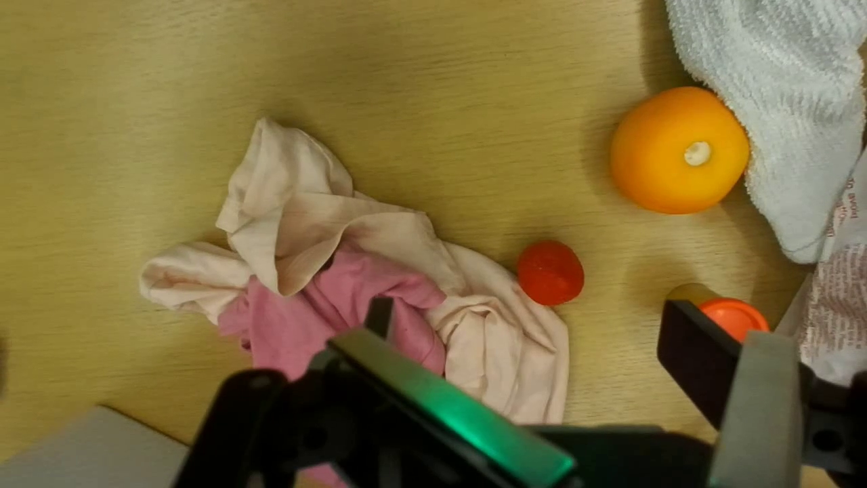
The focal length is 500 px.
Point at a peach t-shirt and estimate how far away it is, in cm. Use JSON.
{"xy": [400, 240], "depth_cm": 33.0}
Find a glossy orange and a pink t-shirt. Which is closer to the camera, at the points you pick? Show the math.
Glossy orange: at (677, 151), depth ≈ 28.5 cm
Pink t-shirt: at (290, 332), depth ≈ 32.5 cm
Compare the depths: 28.5 < 32.5
Closer to the camera: glossy orange
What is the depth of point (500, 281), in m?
0.35
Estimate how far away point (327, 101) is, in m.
0.35
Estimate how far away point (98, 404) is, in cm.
43.8
